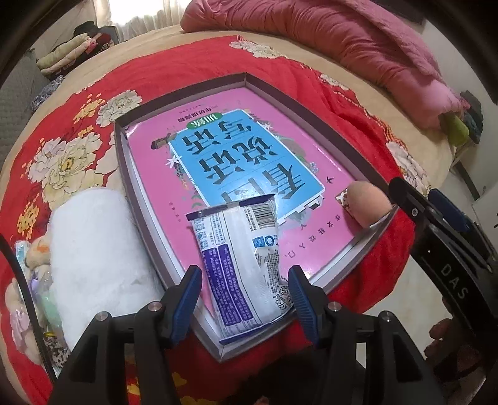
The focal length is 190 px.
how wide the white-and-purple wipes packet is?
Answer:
Something like 5.2 centimeters.
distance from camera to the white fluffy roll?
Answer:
8.6 centimeters from the camera.
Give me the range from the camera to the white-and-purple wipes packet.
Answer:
Its depth is about 13.7 centimeters.
